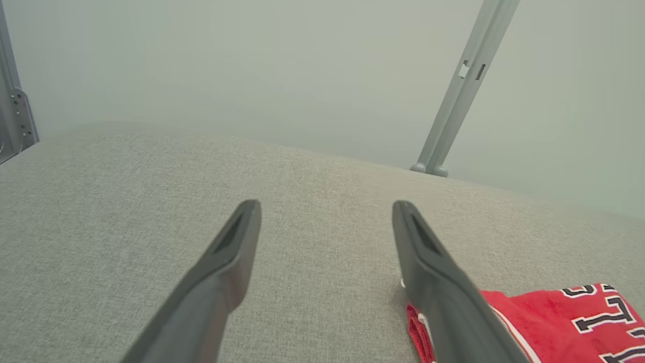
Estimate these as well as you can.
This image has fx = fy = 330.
Measured from the camera, the jersey @ [612, 345] is 24.2 cm away.
The depth of the surface at [592, 251] is 40.9 cm.
The estimated depth of the surface at [144, 149] from the camera is 39.0 cm.
Measured in 3D, the distance from the surface at [506, 25] to the jersey @ [612, 345] is 56.0 cm.
The depth of the surface at [421, 14] is 60.6 cm.
The real-world distance between the surface at [319, 27] and the surface at [144, 149] is approximately 39.5 cm.
